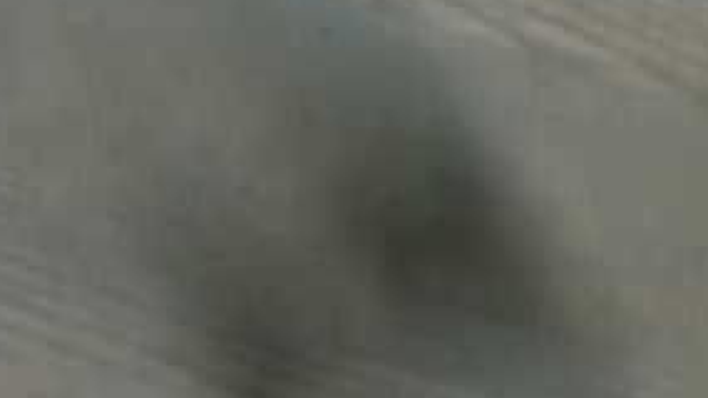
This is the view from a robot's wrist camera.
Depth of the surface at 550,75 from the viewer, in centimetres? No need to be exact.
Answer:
I'd say 36 centimetres.
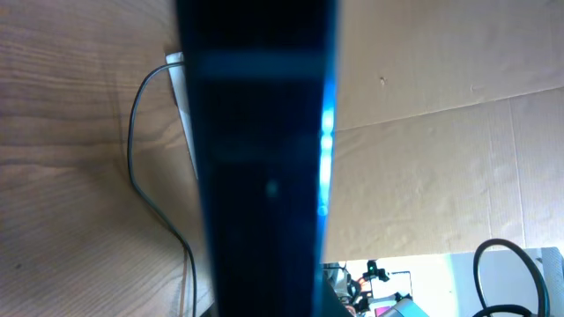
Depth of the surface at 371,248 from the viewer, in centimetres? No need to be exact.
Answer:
I'd say 89 centimetres.
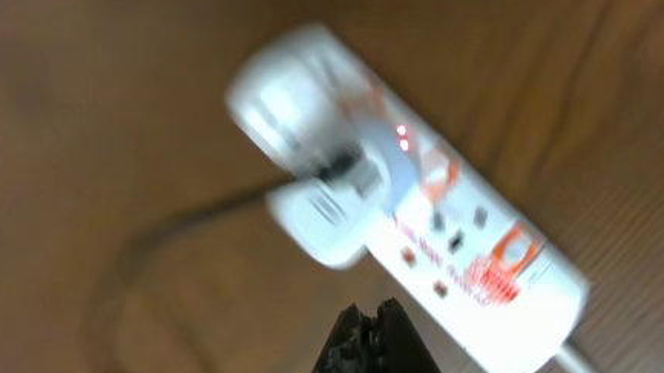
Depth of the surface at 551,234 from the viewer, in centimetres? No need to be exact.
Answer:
I'd say 25 centimetres.
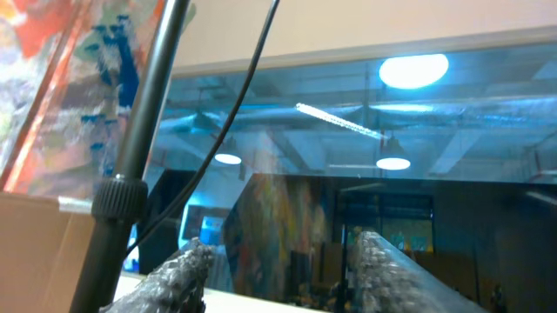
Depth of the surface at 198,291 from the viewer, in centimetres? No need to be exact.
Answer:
I'd say 9 centimetres.
